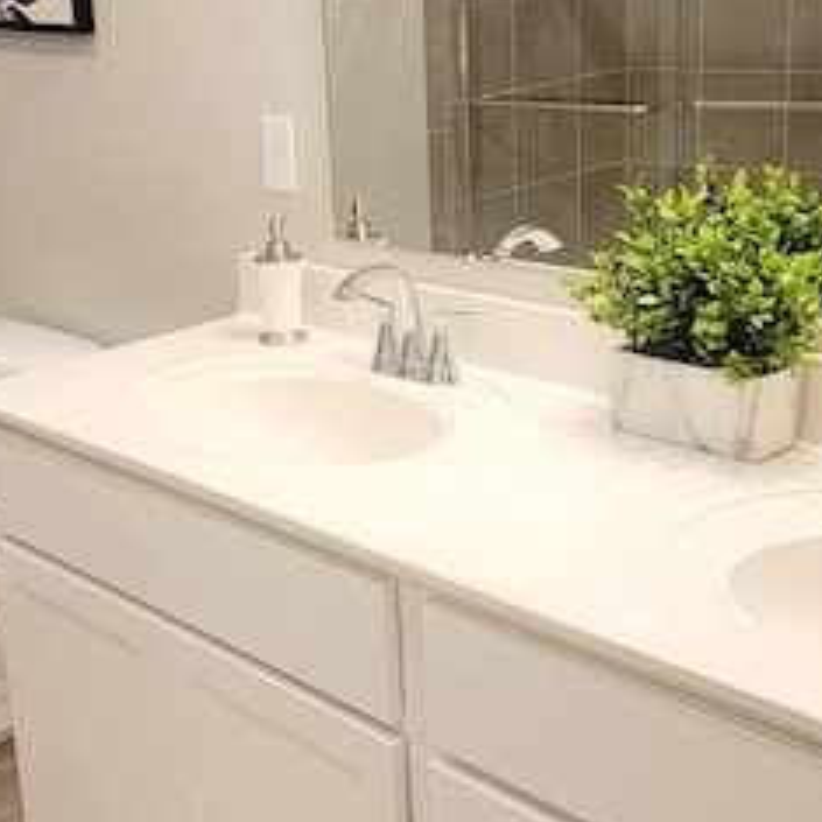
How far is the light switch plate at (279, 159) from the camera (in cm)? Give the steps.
Edges: (276, 114), (281, 194)
Actual size ≈ 12.2 cm
Size in pixels = √((281 - 276)² + (194 - 114)²) = 80 px
Focal length ≈ 1520 px
Depth = focal length × actual size / size in pixels = 1520 × 12.2 / 80 = 231.8 cm
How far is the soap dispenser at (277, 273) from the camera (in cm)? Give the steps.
Edges: (274, 217), (283, 346)
Actual size ≈ 18.7 cm
Size in pixels = √((283 - 274)² + (346 - 217)²) = 129 px
Depth = focal length × actual size / size in pixels = 1520 × 18.7 / 129 = 220.3 cm
